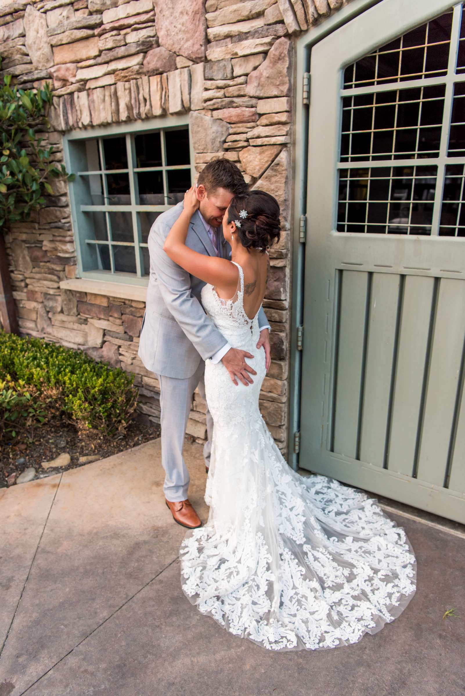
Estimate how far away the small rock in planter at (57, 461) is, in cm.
363.5
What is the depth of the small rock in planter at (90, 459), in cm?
367.8
